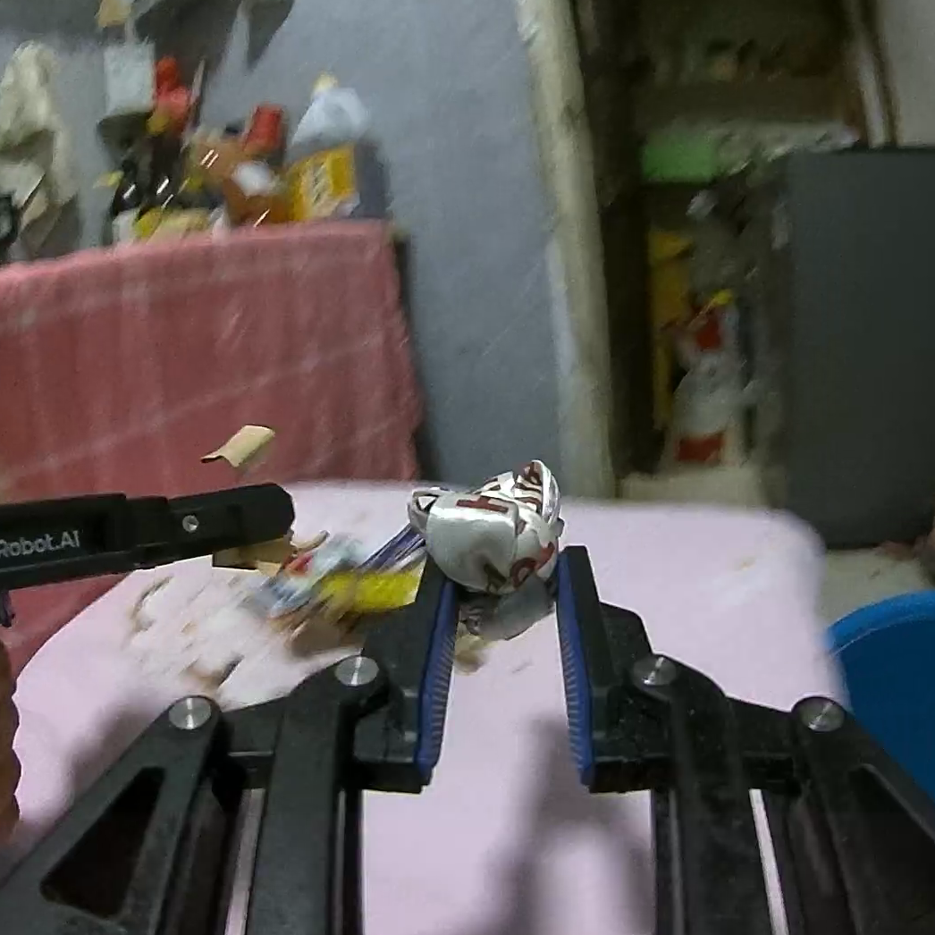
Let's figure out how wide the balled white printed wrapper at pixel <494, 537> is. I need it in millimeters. Roughly 25 millimeters.
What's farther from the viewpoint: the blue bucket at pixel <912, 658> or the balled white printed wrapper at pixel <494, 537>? The blue bucket, it's more distant.
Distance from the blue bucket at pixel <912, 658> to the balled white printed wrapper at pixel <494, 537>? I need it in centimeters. About 43.8 centimeters.
